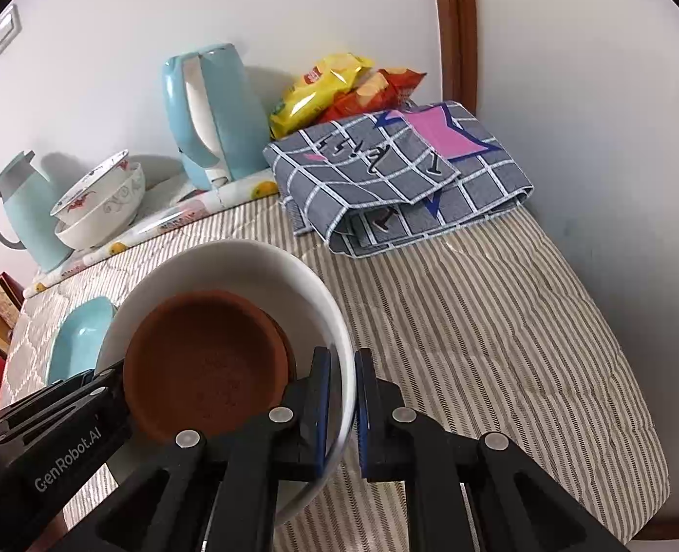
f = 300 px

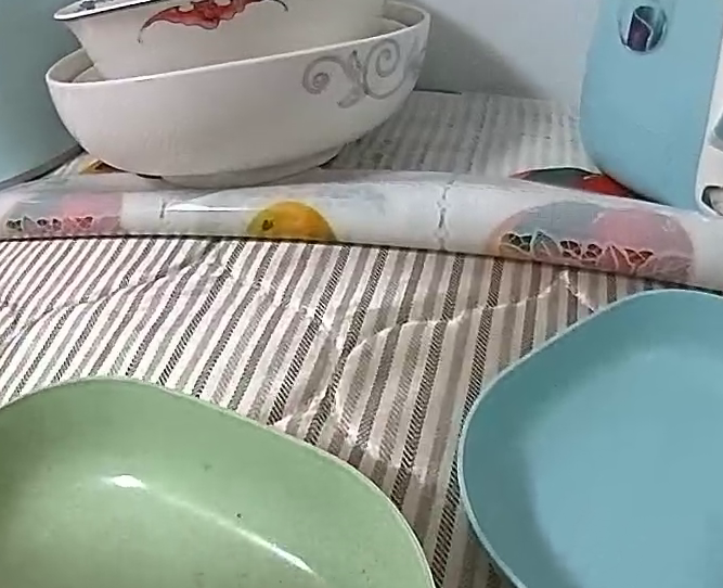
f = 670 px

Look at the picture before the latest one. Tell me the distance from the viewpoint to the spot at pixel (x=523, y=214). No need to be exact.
about 0.30 m
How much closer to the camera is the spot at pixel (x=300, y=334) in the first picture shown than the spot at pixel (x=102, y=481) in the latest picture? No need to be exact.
0.05 m
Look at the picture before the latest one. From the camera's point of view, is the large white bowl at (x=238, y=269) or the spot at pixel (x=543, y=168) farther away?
the spot at pixel (x=543, y=168)
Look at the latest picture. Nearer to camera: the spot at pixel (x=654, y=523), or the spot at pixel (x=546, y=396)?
the spot at pixel (x=654, y=523)
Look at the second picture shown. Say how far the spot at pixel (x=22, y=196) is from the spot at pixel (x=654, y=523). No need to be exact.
about 0.33 m
